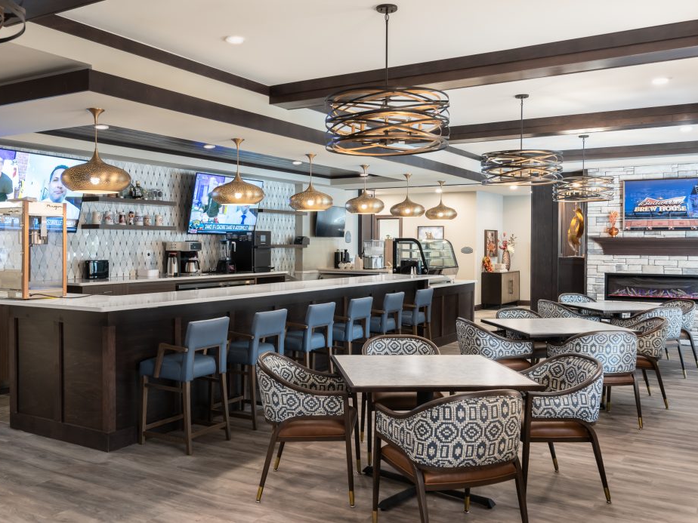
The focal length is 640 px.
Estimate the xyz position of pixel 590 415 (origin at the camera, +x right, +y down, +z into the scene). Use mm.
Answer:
(1370, 875, 3649)

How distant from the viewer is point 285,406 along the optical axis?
3632mm

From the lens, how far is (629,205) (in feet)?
33.3

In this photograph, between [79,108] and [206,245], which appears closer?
[79,108]

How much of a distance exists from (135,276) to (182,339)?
11.8 feet

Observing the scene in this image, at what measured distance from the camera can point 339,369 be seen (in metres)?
3.73

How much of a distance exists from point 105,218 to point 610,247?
7.61 m

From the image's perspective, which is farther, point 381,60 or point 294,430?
point 381,60

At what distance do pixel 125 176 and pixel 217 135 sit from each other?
1.43 meters

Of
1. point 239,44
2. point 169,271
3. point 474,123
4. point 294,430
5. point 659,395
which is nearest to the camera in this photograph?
point 294,430

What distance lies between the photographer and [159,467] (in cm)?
417

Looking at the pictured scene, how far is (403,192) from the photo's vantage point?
550 inches

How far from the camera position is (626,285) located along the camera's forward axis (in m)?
10.2

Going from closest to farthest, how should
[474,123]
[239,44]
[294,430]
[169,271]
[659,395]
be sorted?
[294,430] → [239,44] → [659,395] → [474,123] → [169,271]

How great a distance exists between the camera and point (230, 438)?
480cm

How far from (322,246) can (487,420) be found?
9451mm

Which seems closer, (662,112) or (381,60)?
(381,60)

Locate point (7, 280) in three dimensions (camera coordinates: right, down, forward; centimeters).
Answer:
(-275, 15, 511)

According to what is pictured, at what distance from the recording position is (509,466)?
3.03m

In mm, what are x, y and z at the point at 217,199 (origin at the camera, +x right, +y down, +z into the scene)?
(-1291, -606, 6240)

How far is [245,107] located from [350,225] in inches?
300

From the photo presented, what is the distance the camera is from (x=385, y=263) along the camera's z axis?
1307cm

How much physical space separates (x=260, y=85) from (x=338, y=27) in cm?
169
